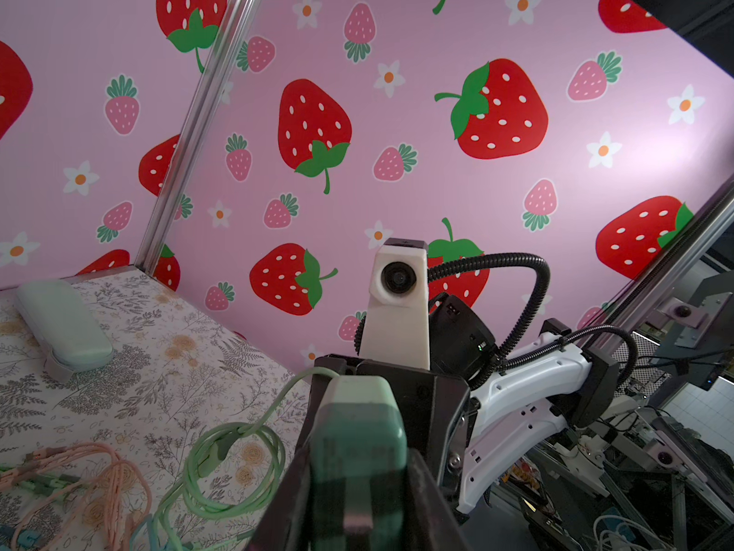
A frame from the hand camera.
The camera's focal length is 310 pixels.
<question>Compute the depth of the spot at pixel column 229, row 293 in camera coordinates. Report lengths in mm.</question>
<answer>789 millimeters</answer>
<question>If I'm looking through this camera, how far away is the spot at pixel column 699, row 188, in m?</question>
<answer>0.632 meters</answer>
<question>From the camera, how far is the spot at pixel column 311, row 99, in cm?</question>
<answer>67.9 centimeters</answer>
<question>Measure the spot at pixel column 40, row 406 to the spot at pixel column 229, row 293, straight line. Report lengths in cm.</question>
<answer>43.0 centimeters</answer>
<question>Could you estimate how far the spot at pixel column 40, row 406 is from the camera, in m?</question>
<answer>0.380 meters</answer>
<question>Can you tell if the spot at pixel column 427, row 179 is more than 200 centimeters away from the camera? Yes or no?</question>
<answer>no</answer>
